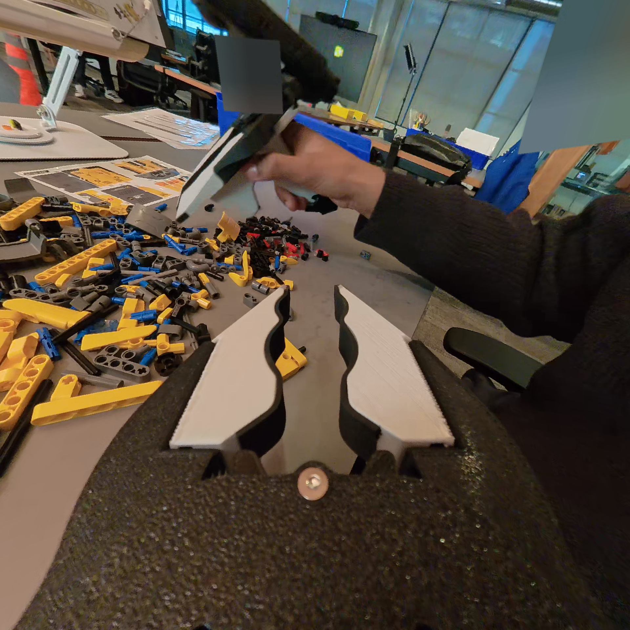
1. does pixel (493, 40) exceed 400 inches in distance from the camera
No.
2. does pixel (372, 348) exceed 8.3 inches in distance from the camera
No.
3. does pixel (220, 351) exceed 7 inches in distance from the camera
No.
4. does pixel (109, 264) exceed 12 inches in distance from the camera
No.
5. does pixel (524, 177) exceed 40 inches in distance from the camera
Yes.
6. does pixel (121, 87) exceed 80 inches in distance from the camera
Yes.
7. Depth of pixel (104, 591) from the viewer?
From the lens, pixel (104, 591) is about 1.5 inches away.
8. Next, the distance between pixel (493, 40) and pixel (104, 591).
Between pixel (493, 40) and pixel (104, 591), the distance is 289.8 inches.
